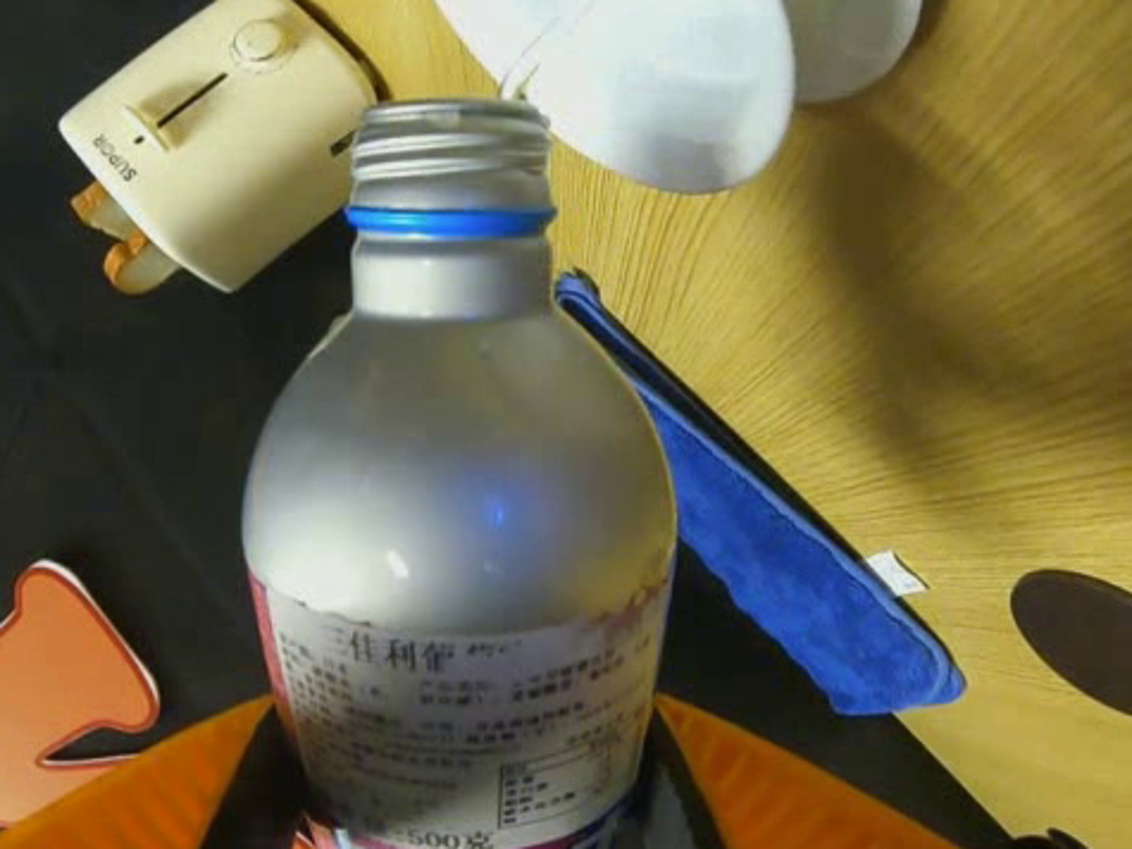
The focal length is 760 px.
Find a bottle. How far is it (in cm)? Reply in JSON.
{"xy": [458, 494], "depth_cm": 8.5}
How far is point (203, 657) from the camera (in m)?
0.46
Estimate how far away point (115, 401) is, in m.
0.51
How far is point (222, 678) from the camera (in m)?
0.45
